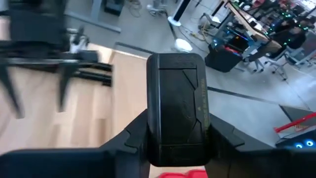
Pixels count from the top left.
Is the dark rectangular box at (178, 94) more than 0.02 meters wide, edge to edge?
Yes

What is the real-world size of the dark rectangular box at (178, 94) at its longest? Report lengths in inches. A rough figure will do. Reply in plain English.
The object referred to as the dark rectangular box at (178, 94) is roughly 2 inches long.

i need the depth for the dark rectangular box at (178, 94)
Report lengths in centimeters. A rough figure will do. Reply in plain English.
Looking through the camera, the dark rectangular box at (178, 94) is about 8 centimeters away.

